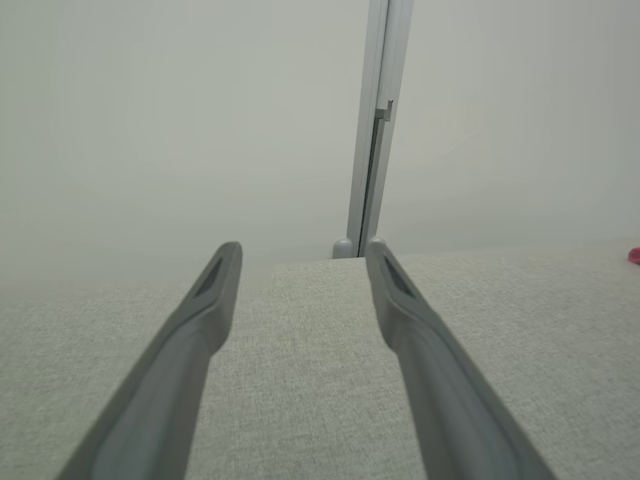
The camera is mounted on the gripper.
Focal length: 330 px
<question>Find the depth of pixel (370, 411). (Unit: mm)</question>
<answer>186</answer>
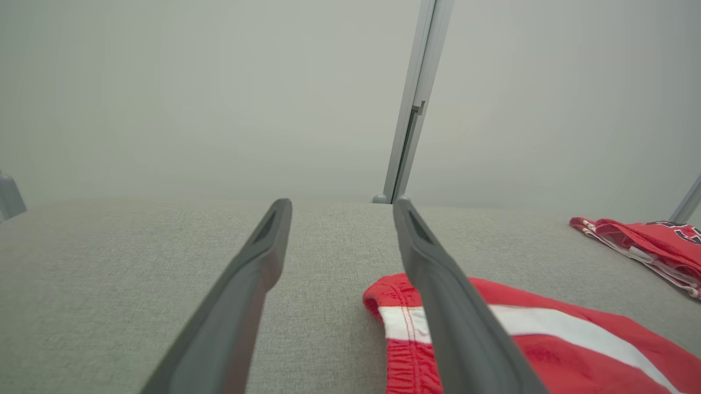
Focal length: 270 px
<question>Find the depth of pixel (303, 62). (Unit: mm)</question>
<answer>608</answer>
